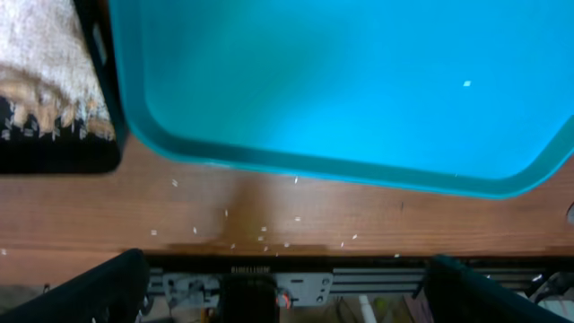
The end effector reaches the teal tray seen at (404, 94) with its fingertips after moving 0.099 m to the right, 0.015 m up and 0.177 m forward.
